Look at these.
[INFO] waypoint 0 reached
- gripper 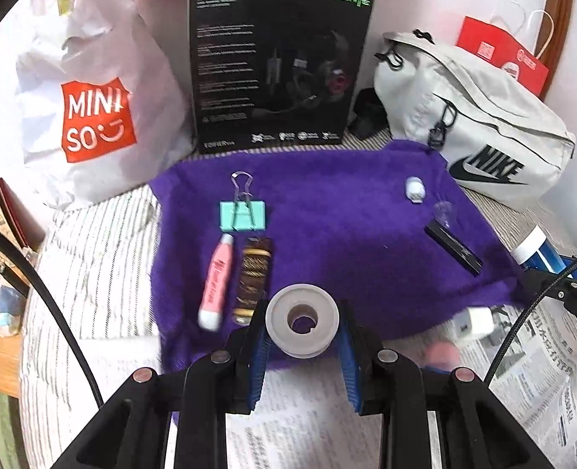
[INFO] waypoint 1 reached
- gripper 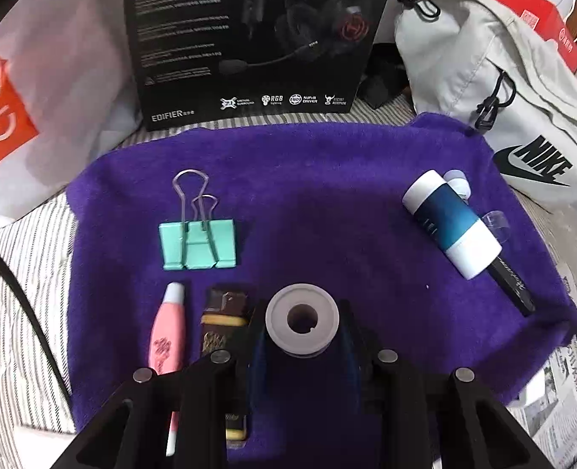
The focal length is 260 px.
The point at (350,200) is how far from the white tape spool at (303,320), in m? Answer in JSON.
{"estimate_m": 0.100}

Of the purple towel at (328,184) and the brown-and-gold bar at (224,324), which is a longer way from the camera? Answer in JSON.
{"estimate": "purple towel"}

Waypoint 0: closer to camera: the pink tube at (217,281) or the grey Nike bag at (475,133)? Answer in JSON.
{"estimate": "pink tube"}

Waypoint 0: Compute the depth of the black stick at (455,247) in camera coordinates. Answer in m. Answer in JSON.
{"estimate_m": 0.235}

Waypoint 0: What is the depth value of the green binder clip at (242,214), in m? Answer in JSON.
{"estimate_m": 0.241}

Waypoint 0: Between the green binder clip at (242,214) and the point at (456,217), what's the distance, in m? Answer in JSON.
{"estimate_m": 0.249}

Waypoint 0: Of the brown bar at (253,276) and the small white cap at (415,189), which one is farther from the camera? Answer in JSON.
{"estimate": "small white cap"}

